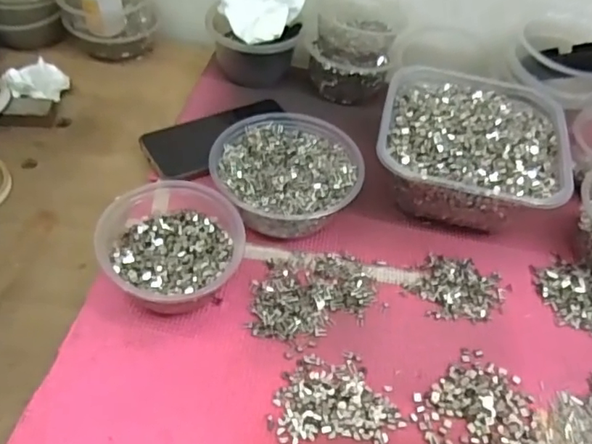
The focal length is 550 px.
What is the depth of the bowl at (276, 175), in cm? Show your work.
Edges: (209, 171), (364, 171)
Real size ≈ 14.7 cm
Apparent size = 364 - 209 = 155 px
Depth = focal length · real size / apparent size = 550 · 14.7 / 155 = 52.2 cm
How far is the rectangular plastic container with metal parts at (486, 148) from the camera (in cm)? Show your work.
Edges: (376, 148), (570, 148)
Real size ≈ 19.5 cm
Apparent size = 570 - 376 = 194 px
Depth = focal length · real size / apparent size = 550 · 19.5 / 194 = 55.3 cm
